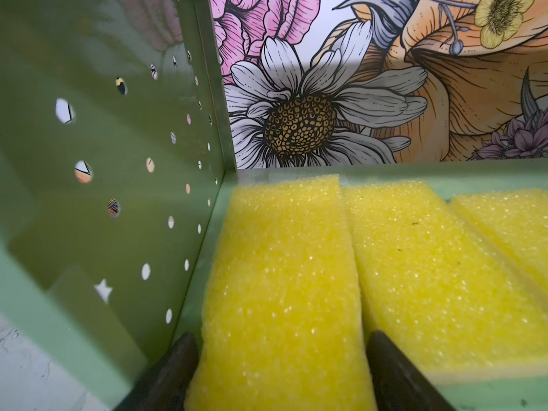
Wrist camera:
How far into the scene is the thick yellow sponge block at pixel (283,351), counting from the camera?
8.3 cm or so.
